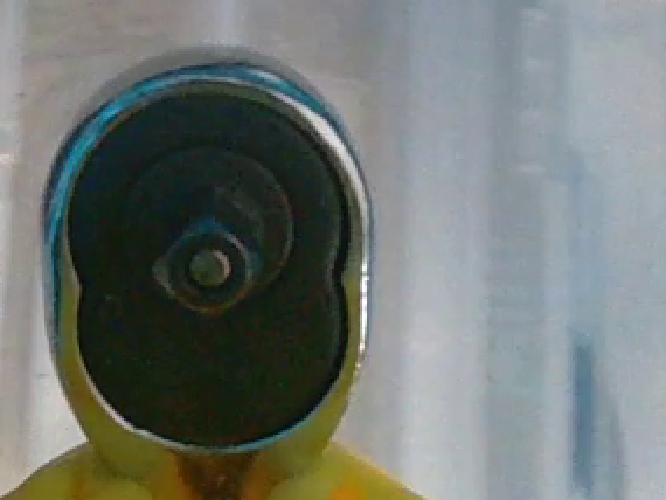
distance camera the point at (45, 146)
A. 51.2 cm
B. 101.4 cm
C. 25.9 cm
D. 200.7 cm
C.
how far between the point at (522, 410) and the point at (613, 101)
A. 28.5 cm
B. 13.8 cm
B.
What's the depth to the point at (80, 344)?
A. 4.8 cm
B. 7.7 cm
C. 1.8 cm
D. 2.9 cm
B.
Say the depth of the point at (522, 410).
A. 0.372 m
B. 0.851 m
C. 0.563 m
A.
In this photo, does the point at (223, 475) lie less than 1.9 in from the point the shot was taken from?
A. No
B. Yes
A.
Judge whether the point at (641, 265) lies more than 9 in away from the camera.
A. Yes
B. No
A.
